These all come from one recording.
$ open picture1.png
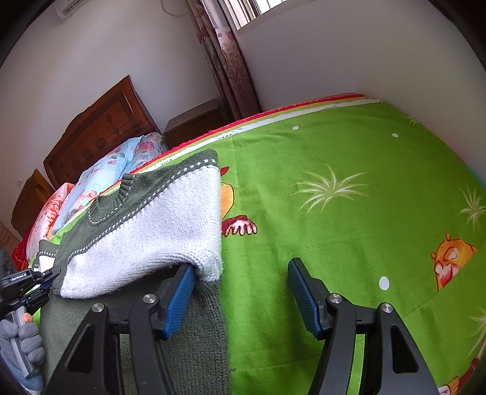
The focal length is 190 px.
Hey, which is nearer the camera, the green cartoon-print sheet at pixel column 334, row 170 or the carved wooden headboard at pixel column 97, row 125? The green cartoon-print sheet, I think.
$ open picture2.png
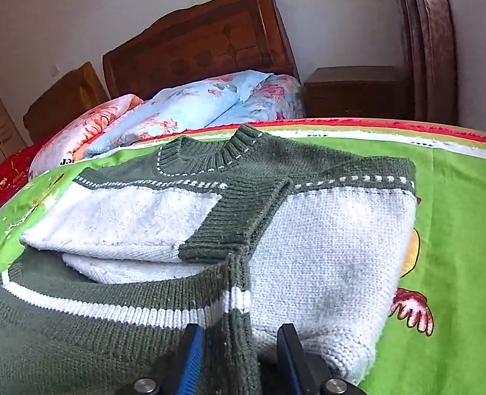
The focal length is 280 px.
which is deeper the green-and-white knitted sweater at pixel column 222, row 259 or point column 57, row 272 The farther one is point column 57, row 272.
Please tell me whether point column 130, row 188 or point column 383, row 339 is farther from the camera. Point column 130, row 188, it's more distant.
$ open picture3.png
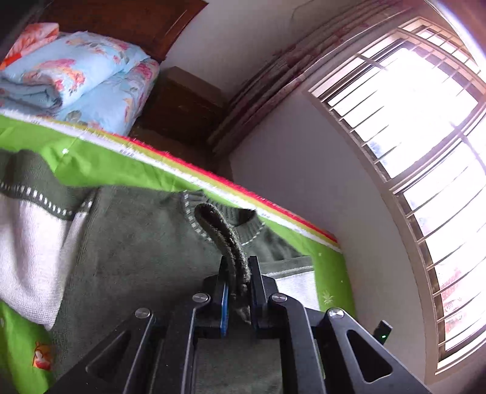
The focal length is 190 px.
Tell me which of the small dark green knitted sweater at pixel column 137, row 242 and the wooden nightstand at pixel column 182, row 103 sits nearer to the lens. The closer one is the small dark green knitted sweater.
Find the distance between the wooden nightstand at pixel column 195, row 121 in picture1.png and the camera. 1.195m, roughly.
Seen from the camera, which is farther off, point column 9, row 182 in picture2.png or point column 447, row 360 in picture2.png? My answer is point column 9, row 182 in picture2.png.
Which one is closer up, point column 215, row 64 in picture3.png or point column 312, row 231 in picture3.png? Going with point column 312, row 231 in picture3.png.
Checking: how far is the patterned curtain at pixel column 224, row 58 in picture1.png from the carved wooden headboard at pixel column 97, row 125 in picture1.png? Straight line: 1.230m.
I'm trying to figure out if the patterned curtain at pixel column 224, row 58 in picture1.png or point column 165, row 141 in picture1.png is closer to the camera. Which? The patterned curtain at pixel column 224, row 58 in picture1.png sits closer.
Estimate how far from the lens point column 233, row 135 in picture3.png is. It's 1.216m away.
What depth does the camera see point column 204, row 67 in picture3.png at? Close to 1.104m.
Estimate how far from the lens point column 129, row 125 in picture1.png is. Estimated at 1.245m.
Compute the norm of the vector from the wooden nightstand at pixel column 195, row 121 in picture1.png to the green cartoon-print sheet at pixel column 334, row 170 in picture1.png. It comes to 1.271m.
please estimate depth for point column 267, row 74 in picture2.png It's roughly 1.422m from the lens.
